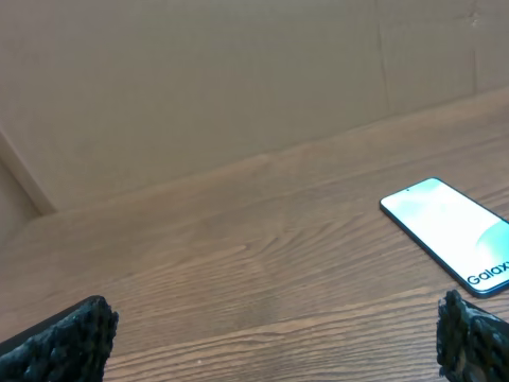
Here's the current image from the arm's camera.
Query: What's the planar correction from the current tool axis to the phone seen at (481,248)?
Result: right 17.4 cm and down 10.1 cm
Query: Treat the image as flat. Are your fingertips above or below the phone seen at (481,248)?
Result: below
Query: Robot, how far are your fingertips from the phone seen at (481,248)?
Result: approx 26.4 cm
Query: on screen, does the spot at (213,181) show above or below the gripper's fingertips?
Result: above
